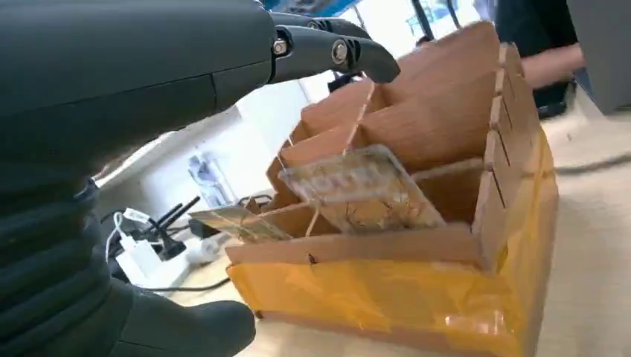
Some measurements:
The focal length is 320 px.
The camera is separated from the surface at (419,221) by 13.2cm.
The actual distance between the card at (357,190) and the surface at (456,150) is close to 10.8cm.
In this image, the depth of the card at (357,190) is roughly 12.8cm.
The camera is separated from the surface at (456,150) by 20.6cm.
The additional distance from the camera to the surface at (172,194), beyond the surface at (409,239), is 100.4cm.
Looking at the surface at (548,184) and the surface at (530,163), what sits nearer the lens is the surface at (530,163).
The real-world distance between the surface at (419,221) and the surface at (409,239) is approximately 1.0cm.
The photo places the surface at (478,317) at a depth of 13.4cm.
